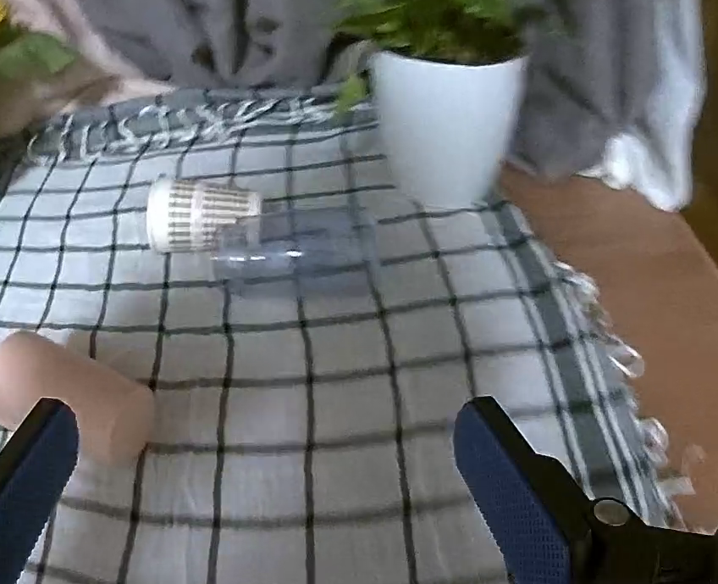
The surface at (201, 317) — depth? Answer: 39.6 cm
Could you work out the distance between the patterned cup located at (203, 213) and the surface at (522, 220)? Don't guess: give "NOT_FOUND" if it isn't shown. Answer: 28.3 cm
Depth to the surface at (527, 9), please. Answer: 45.4 cm
The white pot located at (444, 132): more than 20 cm from the lens or not? Don't guess: give "NOT_FOUND" if it isn't shown. Answer: yes
